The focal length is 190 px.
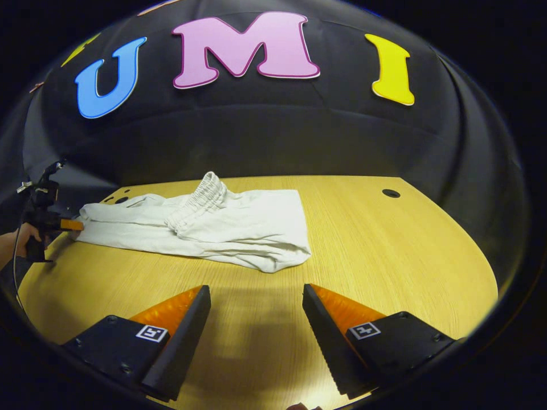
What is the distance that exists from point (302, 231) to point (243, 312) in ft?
0.556

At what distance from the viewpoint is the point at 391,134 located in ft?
1.427

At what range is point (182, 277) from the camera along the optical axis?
21.7 cm

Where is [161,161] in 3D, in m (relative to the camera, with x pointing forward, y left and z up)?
(0.502, 0.362, 0.168)

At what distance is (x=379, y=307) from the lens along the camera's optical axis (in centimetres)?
16.1

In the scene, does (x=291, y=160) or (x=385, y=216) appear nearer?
(x=385, y=216)

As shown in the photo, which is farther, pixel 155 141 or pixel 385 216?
pixel 155 141

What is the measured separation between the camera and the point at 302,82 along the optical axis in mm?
354

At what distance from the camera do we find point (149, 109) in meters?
0.365

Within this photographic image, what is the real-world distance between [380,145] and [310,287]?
0.532 meters

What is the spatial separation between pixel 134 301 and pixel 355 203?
47.6 cm

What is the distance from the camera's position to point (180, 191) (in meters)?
0.478

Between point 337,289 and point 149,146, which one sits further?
point 149,146

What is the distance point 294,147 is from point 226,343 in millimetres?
510

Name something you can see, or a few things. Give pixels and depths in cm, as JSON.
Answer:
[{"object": "cream cotton trousers", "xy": [203, 227], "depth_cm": 30.3}]

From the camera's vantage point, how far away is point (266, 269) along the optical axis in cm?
23.5

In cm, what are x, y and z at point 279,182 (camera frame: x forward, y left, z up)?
(51.9, -1.8, 7.3)

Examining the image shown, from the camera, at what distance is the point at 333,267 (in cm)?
23.4
